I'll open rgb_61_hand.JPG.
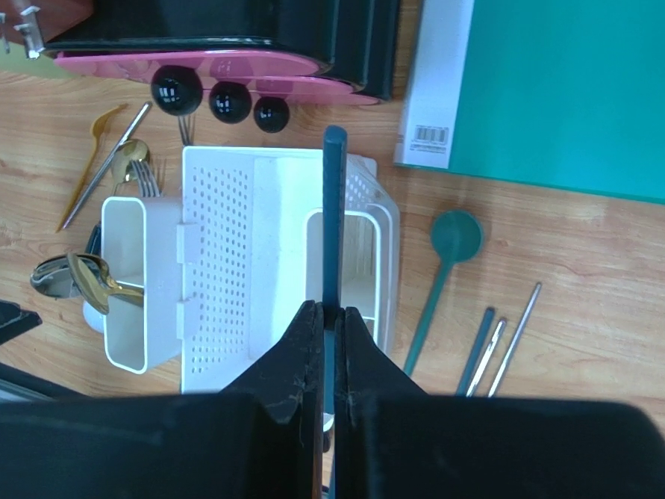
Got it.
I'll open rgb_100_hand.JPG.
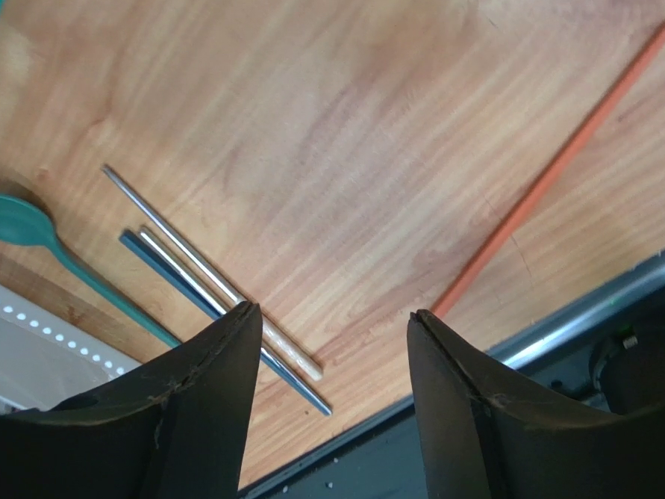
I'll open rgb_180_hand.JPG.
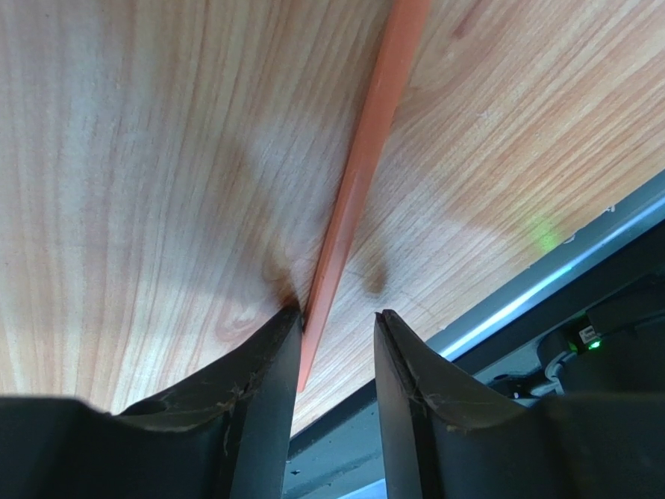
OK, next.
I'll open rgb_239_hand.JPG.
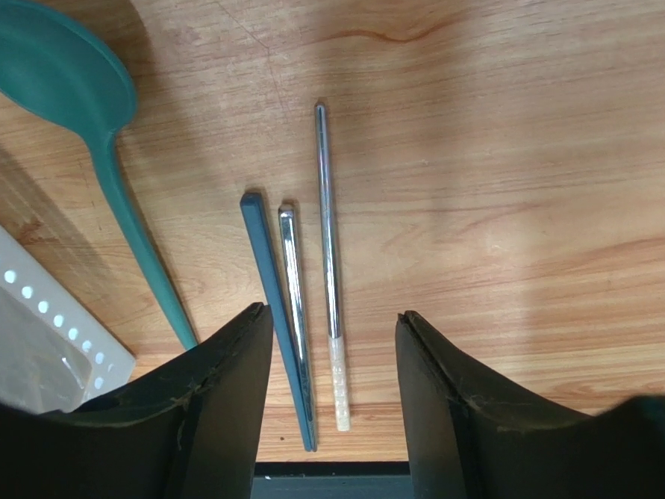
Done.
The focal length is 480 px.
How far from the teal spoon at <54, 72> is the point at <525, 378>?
21.8 cm.
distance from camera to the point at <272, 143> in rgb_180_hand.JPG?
9.1 cm.
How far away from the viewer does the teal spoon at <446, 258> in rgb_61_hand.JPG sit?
38.8 cm.
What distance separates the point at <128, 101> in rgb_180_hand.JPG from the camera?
7.9 cm.
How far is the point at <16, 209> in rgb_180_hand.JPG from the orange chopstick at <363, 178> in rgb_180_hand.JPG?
7.0 cm.
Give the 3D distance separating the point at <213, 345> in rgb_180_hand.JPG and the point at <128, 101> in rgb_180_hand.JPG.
9.9 cm.
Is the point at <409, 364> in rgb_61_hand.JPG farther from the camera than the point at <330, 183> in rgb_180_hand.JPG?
Yes.
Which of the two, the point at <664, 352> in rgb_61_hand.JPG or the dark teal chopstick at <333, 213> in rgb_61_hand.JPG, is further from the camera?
The point at <664, 352> in rgb_61_hand.JPG.
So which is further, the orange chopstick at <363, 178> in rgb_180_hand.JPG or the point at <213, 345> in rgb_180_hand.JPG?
The point at <213, 345> in rgb_180_hand.JPG.
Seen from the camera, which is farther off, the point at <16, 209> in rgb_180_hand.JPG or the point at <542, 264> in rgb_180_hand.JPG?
The point at <542, 264> in rgb_180_hand.JPG.
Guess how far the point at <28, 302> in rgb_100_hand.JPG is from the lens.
32.8 cm.
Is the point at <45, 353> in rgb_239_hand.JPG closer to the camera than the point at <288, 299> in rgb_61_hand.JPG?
Yes.
